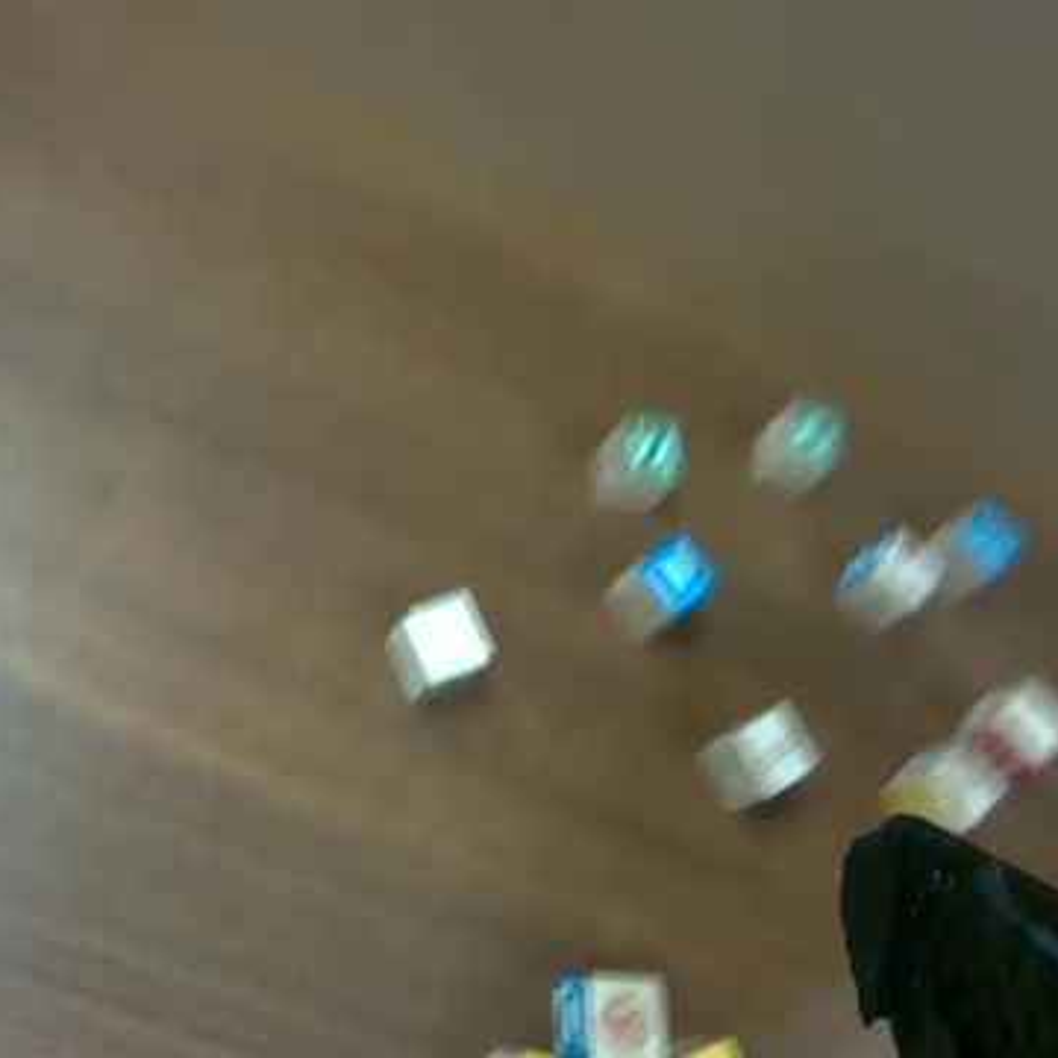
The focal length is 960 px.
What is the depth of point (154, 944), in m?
0.342
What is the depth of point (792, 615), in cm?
49.8
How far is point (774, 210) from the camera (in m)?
0.530
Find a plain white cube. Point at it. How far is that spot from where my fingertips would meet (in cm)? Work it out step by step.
Where the fingertips would meet: pixel (401, 869), depth ≈ 9.5 cm
Plain white cube: pixel (439, 636), depth ≈ 39.8 cm
Ahead = object depth − fingertip depth = 39.8 − 9.5 = 30.3 cm
Right of the fingertips ≈ 1.2 cm
Down from the fingertips ≈ 1.0 cm
Straight-line distance = √(ahead² + right² + down²) = √(30.3² + 1.2² + 1.0²) = 30.3 cm
